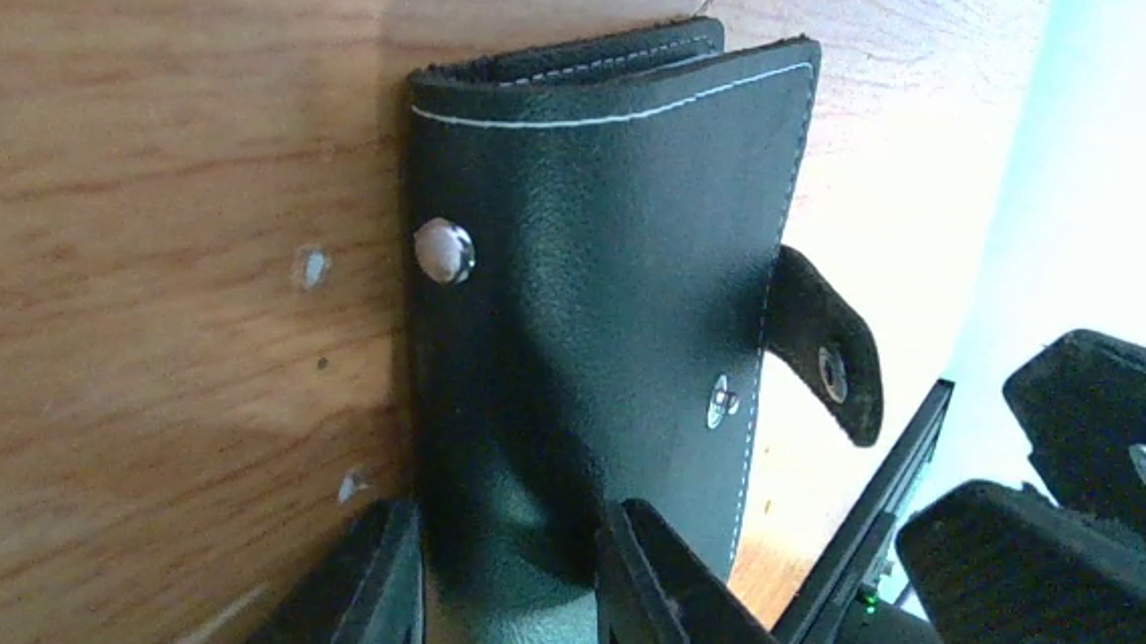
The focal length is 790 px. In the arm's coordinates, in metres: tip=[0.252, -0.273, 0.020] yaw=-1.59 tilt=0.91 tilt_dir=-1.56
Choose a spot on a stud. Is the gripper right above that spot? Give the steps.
Stud: at (442, 251)
Where the gripper would land: (504, 550)
Gap right in the picture: about -0.006 m
Gap up in the picture: about 0.040 m
Picture right, in the arm's axes = (cos(yaw), sin(yaw)) = (cos(-1.59), sin(-1.59)) = (-0.019, -1.000)
Picture up, in the arm's axes = (-sin(yaw), cos(yaw)) = (1.000, -0.019)
Move = gap right * picture right + gap up * picture up = -0.006 * (-0.019, -1.000) + 0.040 * (1.000, -0.019) = (0.040, 0.005) m
Target = tip + move = (0.252, -0.273) + (0.040, 0.005) = (0.292, -0.268) m
Distance to move = sqrt(0.040^2 + 0.005^2) = 0.040 m
Lined up (within 0.02 m)? 0.040 >= 0.02, so no
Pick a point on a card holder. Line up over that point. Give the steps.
Card holder: at (612, 279)
Where the gripper would land: (504, 550)
Gap right in the picture: about 0.009 m
Gap up in the picture: about 0.034 m
Picture right, in the arm's axes = (cos(yaw), sin(yaw)) = (cos(-1.59), sin(-1.59)) = (-0.019, -1.000)
Picture up, in the arm's axes = (-sin(yaw), cos(yaw)) = (1.000, -0.019)
Move = gap right * picture right + gap up * picture up = 0.009 * (-0.019, -1.000) + 0.034 * (1.000, -0.019) = (0.034, -0.010) m
Target = tip + move = (0.252, -0.273) + (0.034, -0.010) = (0.286, -0.283) m
Distance to move = sqrt(0.034^2 + (-0.010)^2) = 0.035 m
Lined up before the move (within 0.02 m)? 0.035 >= 0.02, so no
